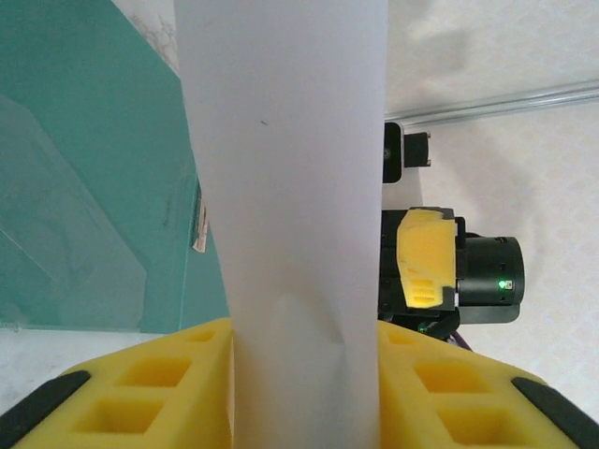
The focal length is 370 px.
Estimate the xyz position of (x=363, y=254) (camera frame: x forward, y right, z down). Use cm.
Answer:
(6.6, 1.2, 0.6)

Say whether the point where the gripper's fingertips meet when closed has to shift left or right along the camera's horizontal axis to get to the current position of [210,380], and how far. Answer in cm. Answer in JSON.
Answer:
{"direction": "left", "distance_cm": 1.7}

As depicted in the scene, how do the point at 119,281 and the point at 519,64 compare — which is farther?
the point at 519,64

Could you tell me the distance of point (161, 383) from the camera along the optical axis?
72 millimetres

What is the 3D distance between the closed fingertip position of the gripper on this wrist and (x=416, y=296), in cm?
11.1

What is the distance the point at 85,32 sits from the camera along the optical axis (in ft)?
1.09

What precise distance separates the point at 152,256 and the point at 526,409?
1.279 feet

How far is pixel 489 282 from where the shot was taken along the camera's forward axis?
0.927 ft

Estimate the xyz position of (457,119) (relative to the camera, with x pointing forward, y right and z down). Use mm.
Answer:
(856, 373, -243)

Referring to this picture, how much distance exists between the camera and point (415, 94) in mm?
805

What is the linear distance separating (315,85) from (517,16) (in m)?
0.71

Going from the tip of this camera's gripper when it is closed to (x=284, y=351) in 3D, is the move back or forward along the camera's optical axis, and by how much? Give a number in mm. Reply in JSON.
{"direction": "back", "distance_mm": 26}

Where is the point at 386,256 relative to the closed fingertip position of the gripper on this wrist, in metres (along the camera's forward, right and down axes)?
(0.142, 0.056, -0.008)

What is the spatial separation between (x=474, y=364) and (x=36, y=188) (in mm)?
321

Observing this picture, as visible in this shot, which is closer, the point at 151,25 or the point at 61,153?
the point at 61,153

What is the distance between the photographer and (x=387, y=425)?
0.223 feet

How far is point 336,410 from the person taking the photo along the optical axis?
0.225 ft

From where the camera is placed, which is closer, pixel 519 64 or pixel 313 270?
pixel 313 270

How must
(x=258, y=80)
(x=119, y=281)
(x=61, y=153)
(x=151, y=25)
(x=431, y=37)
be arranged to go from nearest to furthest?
(x=258, y=80) → (x=61, y=153) → (x=119, y=281) → (x=151, y=25) → (x=431, y=37)

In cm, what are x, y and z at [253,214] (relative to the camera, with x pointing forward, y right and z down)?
(6.8, -0.8, -0.2)

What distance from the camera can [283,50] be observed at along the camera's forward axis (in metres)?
0.06

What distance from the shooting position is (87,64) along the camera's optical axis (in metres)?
0.33

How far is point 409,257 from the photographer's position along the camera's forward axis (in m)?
0.18

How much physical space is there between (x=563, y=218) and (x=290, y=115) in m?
0.86

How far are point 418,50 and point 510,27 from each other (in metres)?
0.15

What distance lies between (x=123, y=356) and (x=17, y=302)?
256 mm

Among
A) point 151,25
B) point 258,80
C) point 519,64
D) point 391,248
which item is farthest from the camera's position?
point 519,64
